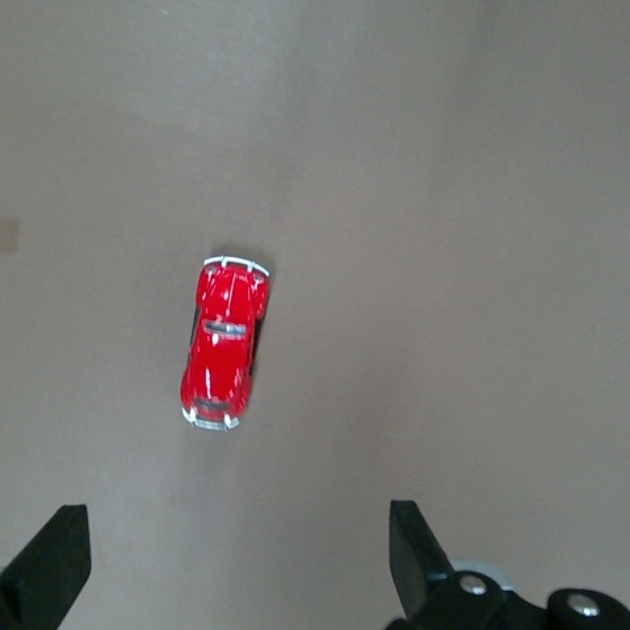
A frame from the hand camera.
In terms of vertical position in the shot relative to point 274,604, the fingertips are further up.
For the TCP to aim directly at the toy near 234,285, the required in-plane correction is 0.6 inches left and 2.8 inches up.
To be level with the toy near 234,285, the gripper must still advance 6.6 inches.
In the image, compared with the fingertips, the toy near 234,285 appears higher.
